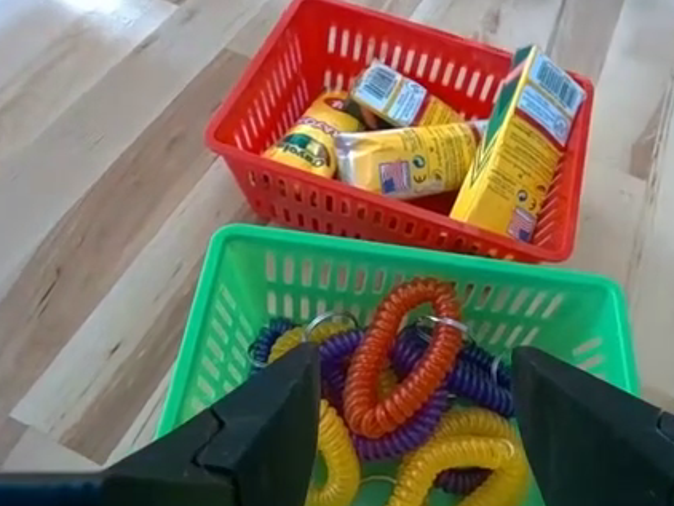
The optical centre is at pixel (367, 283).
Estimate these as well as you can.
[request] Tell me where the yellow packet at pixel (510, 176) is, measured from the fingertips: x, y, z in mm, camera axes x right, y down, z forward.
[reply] (52, -64, 113)
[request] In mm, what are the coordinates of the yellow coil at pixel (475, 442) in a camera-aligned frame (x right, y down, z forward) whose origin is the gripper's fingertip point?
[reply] (27, 36, 66)
